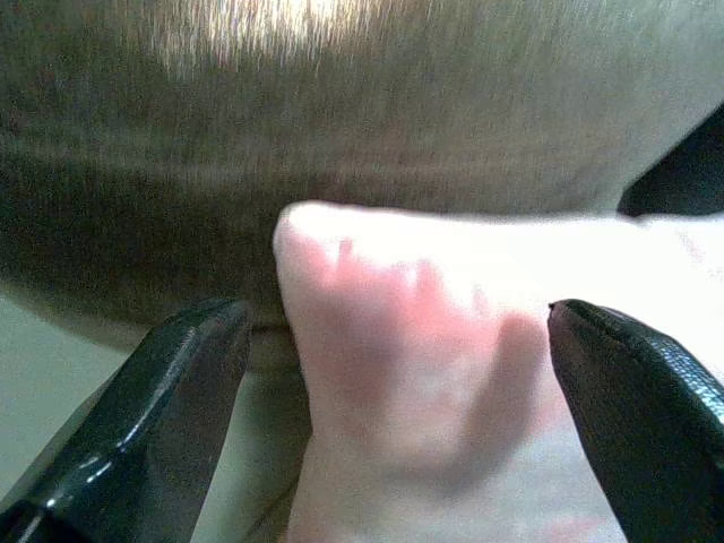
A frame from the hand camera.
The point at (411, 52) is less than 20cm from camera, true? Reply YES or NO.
YES

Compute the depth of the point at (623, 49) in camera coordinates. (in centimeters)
15.8

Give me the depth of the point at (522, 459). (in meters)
0.127

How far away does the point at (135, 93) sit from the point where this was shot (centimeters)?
11.8

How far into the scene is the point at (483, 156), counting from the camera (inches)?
6.1

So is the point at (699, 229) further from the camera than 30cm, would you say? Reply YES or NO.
NO

